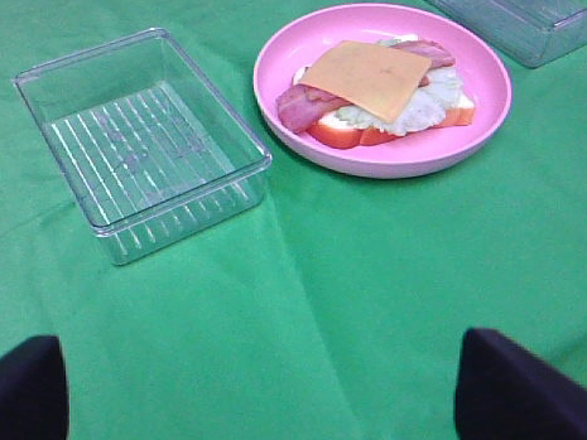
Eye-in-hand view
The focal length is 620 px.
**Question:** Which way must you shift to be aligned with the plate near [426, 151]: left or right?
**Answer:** Hmm, right.

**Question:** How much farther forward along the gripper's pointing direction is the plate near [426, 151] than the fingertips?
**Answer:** Close to 37.9 centimetres.

